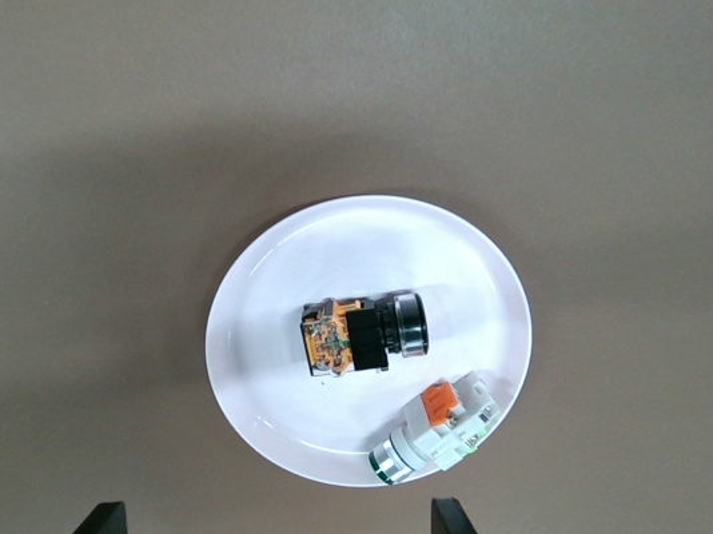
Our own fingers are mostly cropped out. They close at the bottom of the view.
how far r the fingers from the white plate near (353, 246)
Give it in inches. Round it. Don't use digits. Six inches.
